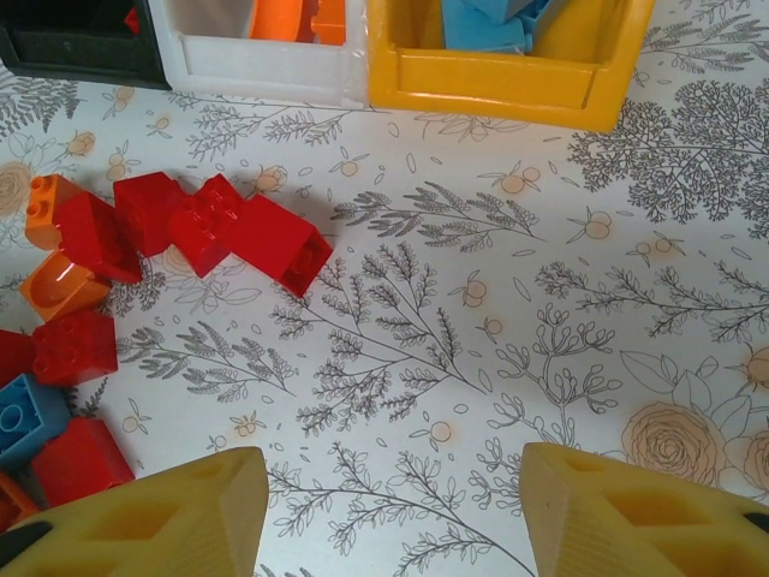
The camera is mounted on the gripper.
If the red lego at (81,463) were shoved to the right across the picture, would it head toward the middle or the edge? The middle
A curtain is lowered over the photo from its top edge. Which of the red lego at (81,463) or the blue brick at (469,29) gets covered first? The blue brick
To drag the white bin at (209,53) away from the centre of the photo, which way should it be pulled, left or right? Left
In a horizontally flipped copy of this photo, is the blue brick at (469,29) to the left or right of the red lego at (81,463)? Left
